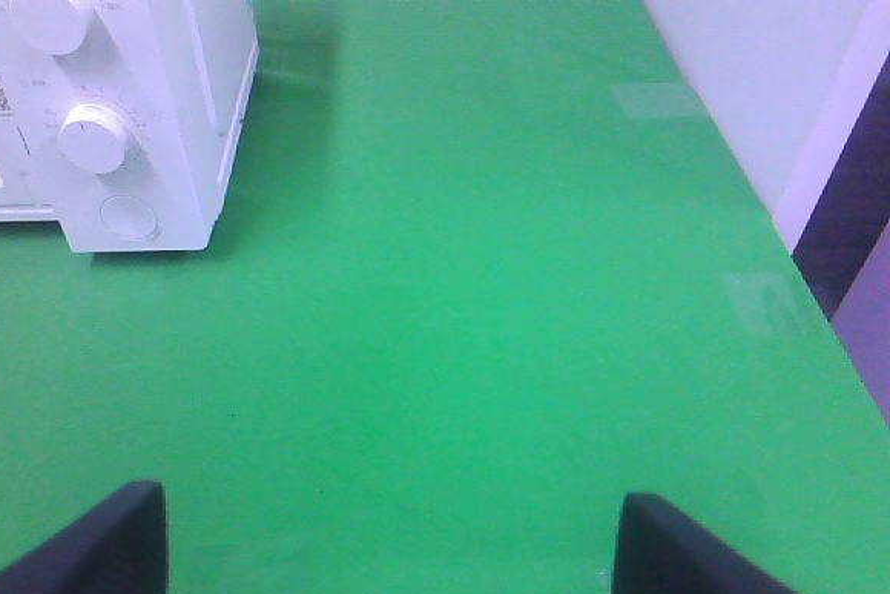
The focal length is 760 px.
wrist camera vertical offset from the gripper axis to the microwave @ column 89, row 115
(1) down: 3.5cm
(2) up: 3.5cm
(2) up: 3.5cm
Determine the left-right offset of the microwave from the fingertips.
(1) left: 16.4cm
(2) right: 16.4cm
(1) left: 16.4cm
remaining gripper advance to the microwave?
(1) 15.8cm
(2) 34.8cm
(3) 7.2cm
(4) 3.3cm
(2) 34.8cm
